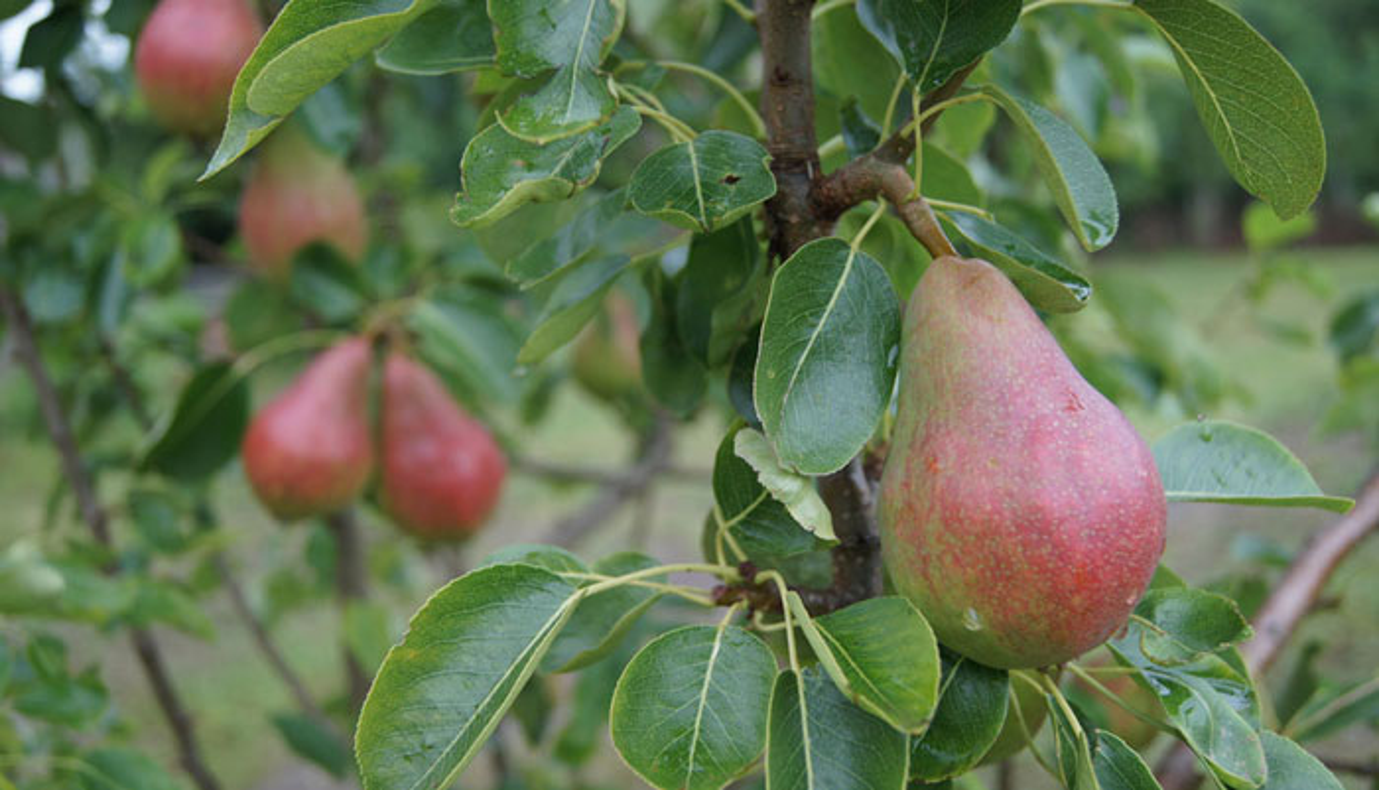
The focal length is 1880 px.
The red and green pear at (x=1011, y=481) has a depth from the camera of 17.2 in.
The pear cluster has a depth from the camera of 34.1 in.
The young leaf at (x=826, y=355) has a depth from the camera of 18.2 in.
At its longest, the young leaf at (x=826, y=355) measures roughly 2.3 in.
